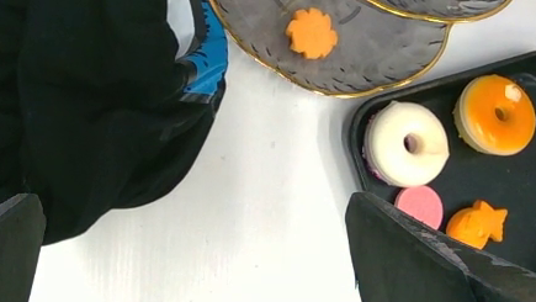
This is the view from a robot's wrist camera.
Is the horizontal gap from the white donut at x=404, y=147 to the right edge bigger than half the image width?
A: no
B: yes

A: no

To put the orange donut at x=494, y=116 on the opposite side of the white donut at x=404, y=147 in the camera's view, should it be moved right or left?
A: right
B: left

B: left

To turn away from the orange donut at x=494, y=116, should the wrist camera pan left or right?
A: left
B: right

A: left

